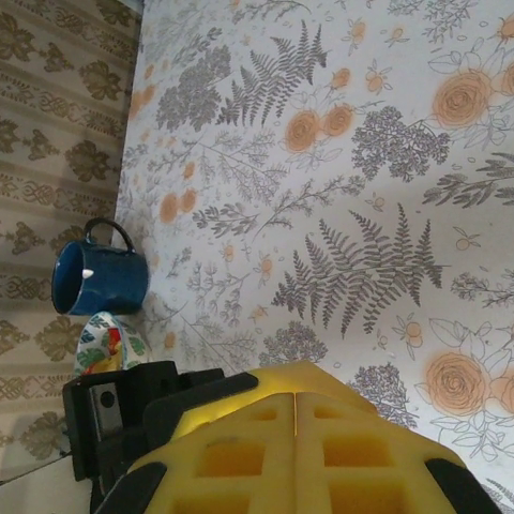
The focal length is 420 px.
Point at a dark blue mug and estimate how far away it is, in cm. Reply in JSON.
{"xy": [101, 282], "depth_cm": 47.5}
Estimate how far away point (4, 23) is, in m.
0.59
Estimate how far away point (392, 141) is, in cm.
32.4
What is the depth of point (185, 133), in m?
0.52
